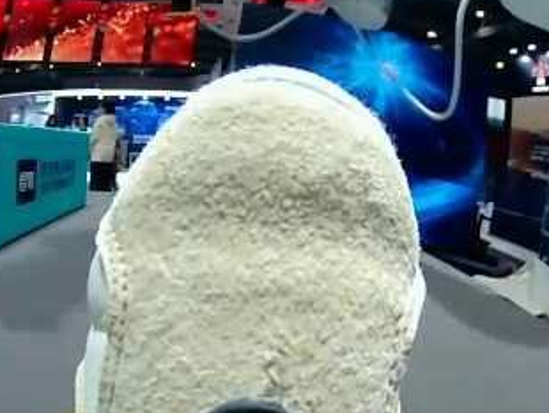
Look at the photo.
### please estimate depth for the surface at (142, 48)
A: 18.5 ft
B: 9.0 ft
A

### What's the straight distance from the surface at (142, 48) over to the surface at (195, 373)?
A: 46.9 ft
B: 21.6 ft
B

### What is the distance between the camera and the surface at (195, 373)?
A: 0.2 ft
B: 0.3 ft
A

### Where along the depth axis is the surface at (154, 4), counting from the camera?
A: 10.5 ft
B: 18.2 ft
B

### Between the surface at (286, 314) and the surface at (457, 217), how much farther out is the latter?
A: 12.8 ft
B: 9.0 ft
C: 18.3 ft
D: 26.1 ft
B

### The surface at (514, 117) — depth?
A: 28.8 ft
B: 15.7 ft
B

